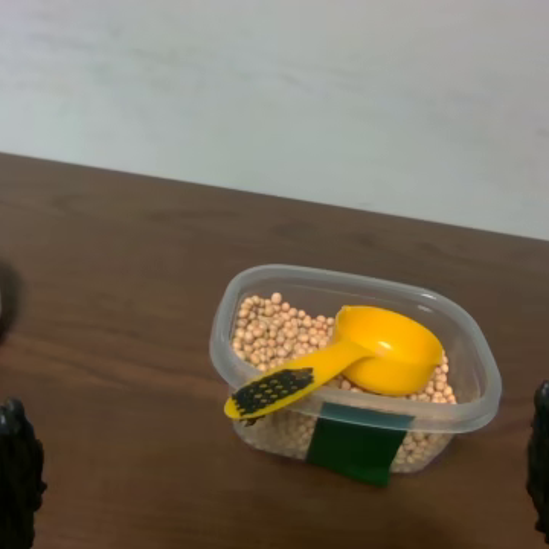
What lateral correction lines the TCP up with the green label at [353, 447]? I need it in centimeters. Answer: 4.3 to the right
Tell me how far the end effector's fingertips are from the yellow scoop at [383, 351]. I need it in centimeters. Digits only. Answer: 20.2
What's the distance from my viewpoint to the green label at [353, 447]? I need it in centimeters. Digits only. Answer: 26.9
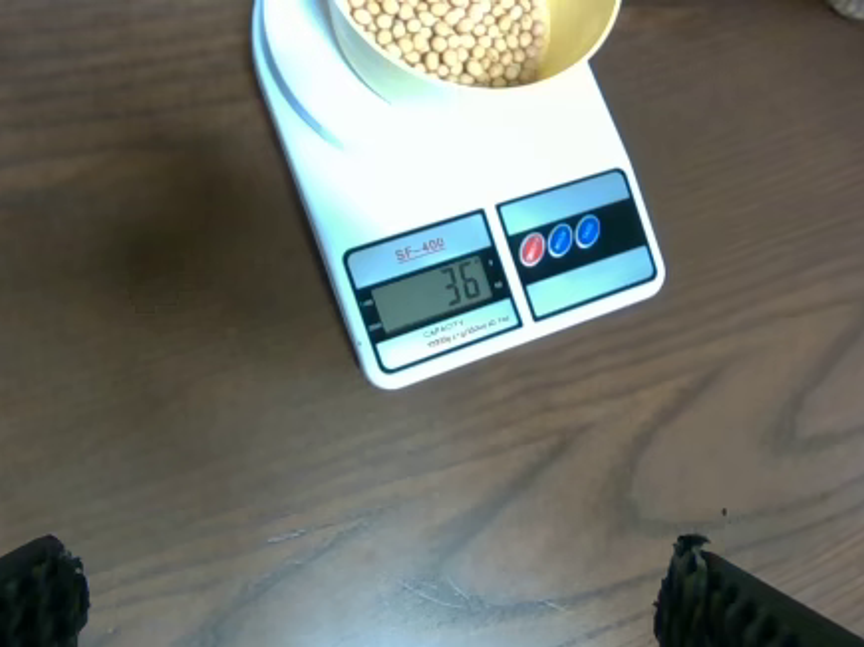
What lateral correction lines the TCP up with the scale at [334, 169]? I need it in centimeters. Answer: 1.9 to the left
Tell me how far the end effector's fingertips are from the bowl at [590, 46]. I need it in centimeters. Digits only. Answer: 21.7
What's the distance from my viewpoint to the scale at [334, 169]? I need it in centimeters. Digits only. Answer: 27.5
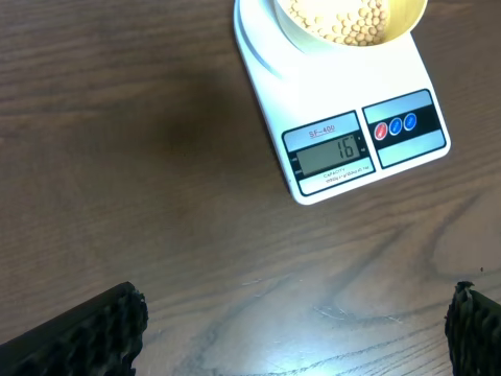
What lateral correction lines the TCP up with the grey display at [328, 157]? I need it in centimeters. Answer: 2.2 to the right
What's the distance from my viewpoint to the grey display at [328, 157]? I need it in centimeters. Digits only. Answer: 27.9
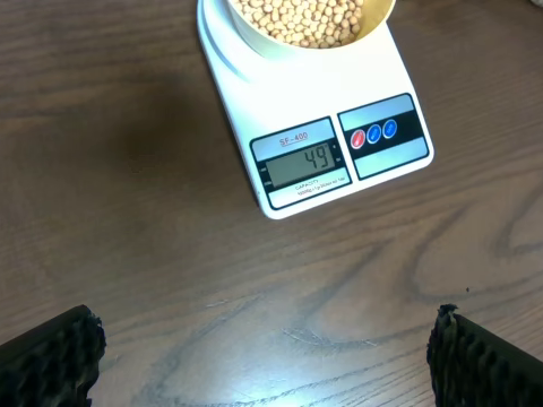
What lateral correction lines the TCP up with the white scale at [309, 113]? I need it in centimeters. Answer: 2.9 to the right
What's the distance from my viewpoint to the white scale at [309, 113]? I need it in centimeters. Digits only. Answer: 28.0
